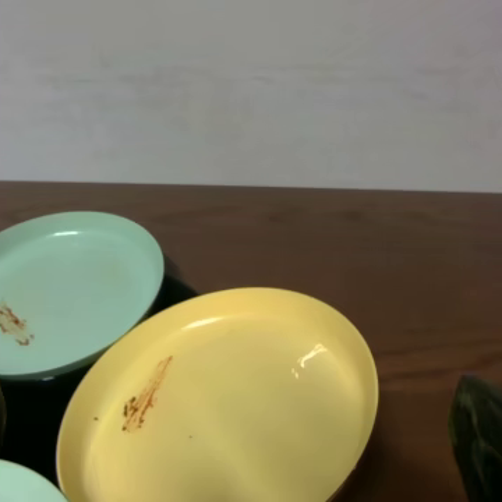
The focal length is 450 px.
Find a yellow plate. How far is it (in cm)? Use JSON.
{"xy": [222, 406], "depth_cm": 27.6}
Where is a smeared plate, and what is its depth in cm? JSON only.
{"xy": [49, 290], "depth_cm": 40.1}
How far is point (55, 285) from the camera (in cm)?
40.4
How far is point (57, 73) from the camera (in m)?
0.556
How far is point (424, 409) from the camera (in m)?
0.292
